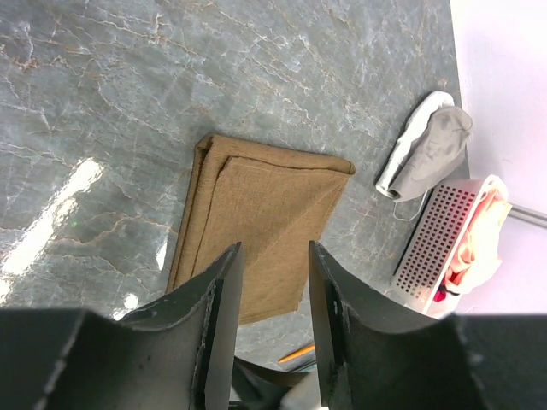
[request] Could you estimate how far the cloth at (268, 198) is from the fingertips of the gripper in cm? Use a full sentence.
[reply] Measured from the fingertips, the cloth at (268, 198) is 24.8 cm away.
